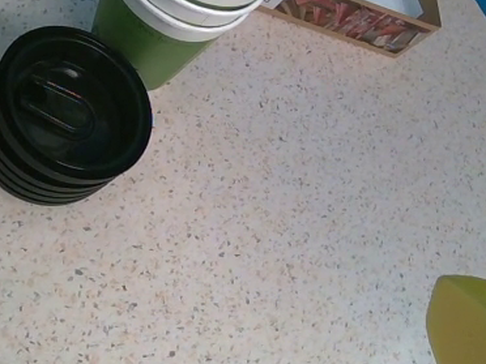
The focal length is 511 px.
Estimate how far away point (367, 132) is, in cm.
45.2
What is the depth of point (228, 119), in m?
0.39
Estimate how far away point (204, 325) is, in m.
0.32
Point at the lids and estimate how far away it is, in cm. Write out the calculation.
Location: (63, 115)
Endpoints: (9, 193), (112, 49)
Size in the image = √((112 - 9)² + (193 - 49)²) = 177 px
Actual size ≈ 9.8 cm
Depth = focal length · actual size / size in the image = 511 · 9.8 / 177 = 28.3 cm
